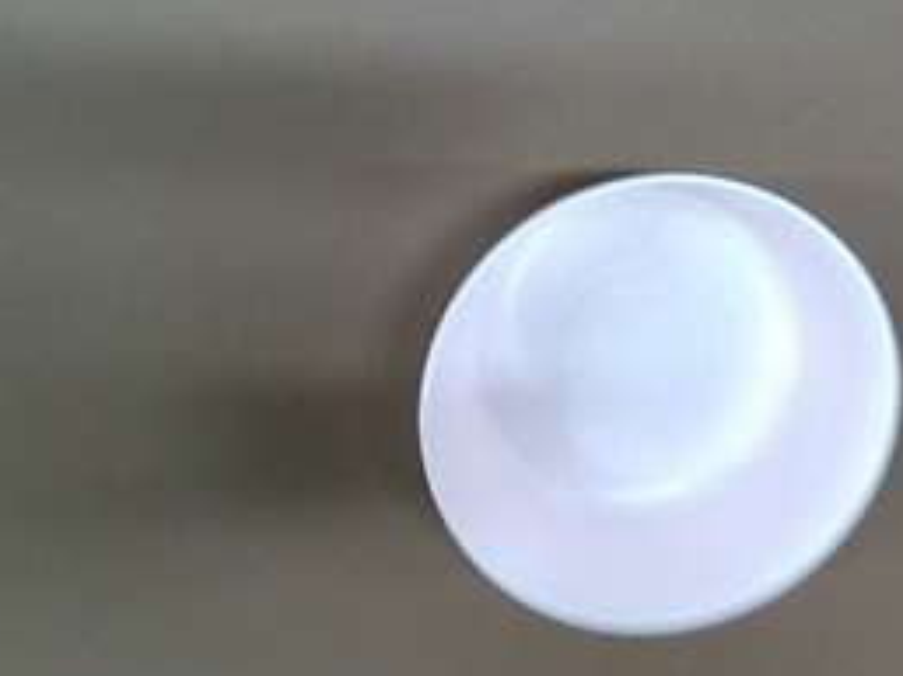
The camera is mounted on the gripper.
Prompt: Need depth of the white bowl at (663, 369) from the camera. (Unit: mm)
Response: around 381 millimetres

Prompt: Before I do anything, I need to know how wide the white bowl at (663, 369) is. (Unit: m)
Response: around 0.127 metres

